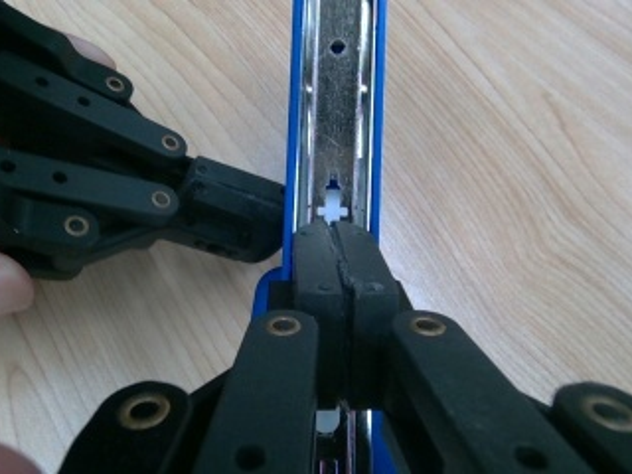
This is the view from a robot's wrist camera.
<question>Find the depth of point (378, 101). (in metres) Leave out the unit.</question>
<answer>0.128</answer>
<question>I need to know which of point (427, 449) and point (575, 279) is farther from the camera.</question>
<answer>point (575, 279)</answer>
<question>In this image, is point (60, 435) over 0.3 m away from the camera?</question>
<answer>No.</answer>
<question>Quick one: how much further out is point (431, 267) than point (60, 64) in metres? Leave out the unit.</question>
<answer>0.061</answer>
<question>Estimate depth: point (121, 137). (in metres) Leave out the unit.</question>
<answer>0.092</answer>
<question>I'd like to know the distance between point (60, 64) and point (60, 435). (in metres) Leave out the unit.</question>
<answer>0.113</answer>
